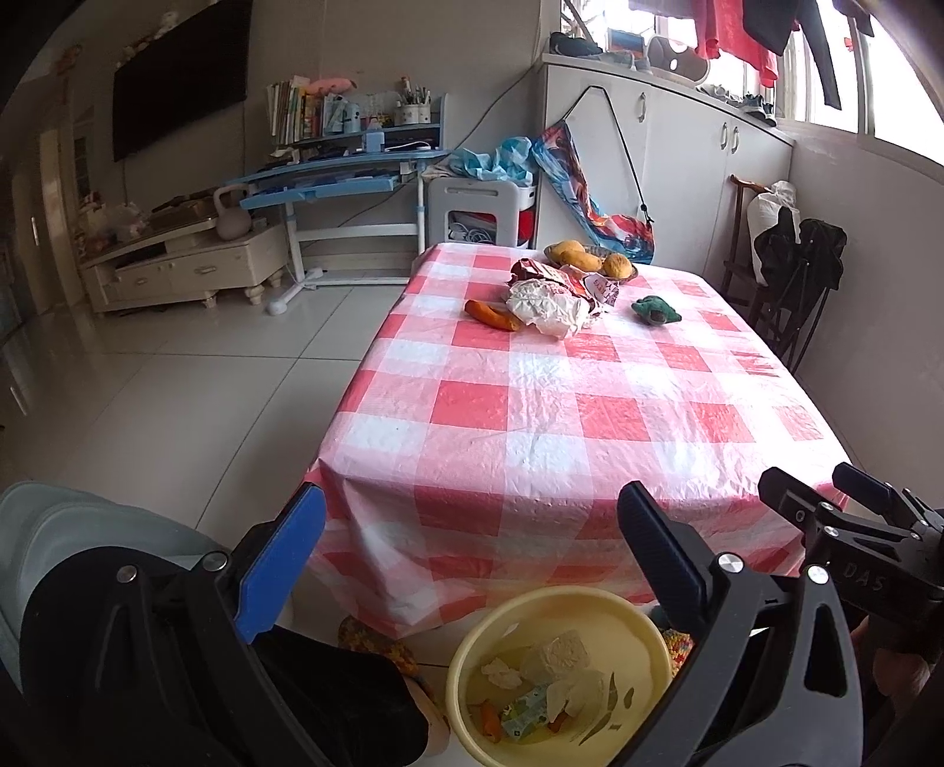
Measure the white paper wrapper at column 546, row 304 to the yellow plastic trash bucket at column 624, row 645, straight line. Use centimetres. 38.4 centimetres.
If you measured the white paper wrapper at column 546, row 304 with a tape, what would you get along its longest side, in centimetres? 8.8 centimetres.
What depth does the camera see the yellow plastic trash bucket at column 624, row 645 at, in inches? 11.7 inches.
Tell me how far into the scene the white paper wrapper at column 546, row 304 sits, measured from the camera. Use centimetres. 35.5 centimetres.
